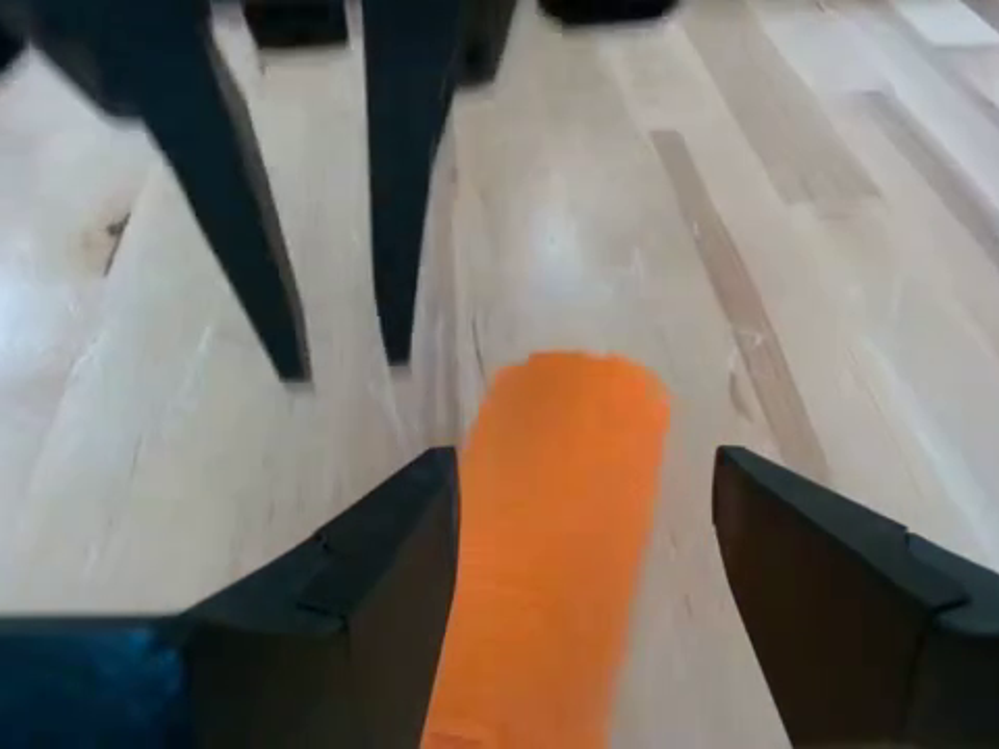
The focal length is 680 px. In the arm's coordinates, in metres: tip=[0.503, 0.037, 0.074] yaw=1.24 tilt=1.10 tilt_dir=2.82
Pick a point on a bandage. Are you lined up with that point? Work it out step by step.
Bandage: at (554, 519)
Spot straight below the gripper: (577, 608)
Offset right in the picture ≈ -0.005 m
Offset up in the picture ≈ 0.021 m
Picture right, in the arm's axes = (cos(yaw), sin(yaw)) = (cos(1.24), sin(1.24)) = (0.325, 0.946)
Picture up, in the arm's axes = (-sin(yaw), cos(yaw)) = (-0.946, 0.325)
Move = offset right * picture right + offset up * picture up = -0.005 * (0.325, 0.946) + 0.021 * (-0.946, 0.325) = (-0.021, 0.002) m
Target = tip + move = (0.503, 0.037) + (-0.021, 0.002) = (0.482, 0.039) m
Length of the move = sqrt((-0.021)^2 + 0.002^2) = 0.021 m
Lined up (within 0.02 m)? 0.021 >= 0.02, so no
